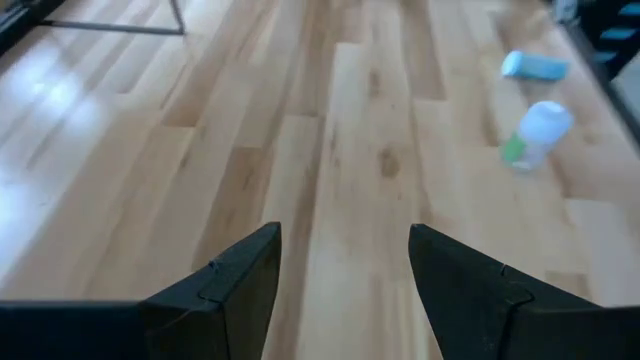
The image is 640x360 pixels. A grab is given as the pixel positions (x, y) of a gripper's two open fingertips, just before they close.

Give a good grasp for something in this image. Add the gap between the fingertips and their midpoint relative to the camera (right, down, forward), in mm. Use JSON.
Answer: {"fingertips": [[496, 65], [569, 76]], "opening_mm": 84, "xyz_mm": [253, -135, 387]}

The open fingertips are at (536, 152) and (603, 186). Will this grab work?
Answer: No

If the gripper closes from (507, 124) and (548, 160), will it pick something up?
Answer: Yes

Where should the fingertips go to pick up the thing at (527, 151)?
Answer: [[504, 124], [562, 156]]

